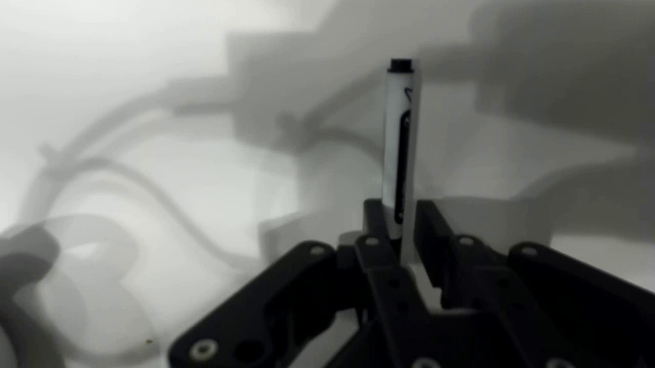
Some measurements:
Input: Depth-wise, the marker at x=398, y=147 or point x=181, y=280: which comes first?
Output: The marker at x=398, y=147.
Input: Compute the norm of the vector from the marker at x=398, y=147 to point x=151, y=347. Report lengths in cm.
Output: Approximately 16.3 centimetres.
Input: How much distance separates the camera from point x=118, y=83? Report lengths in cm.
Output: Approximately 14.9 centimetres.
Input: What's the camera depth reading for point x=151, y=347? Report lengths in cm.
Output: Approximately 19.6 centimetres.
Input: How far into the scene is point x=189, y=275, counting from the camera? Report lengths in cm.
Output: Approximately 18.1 centimetres.
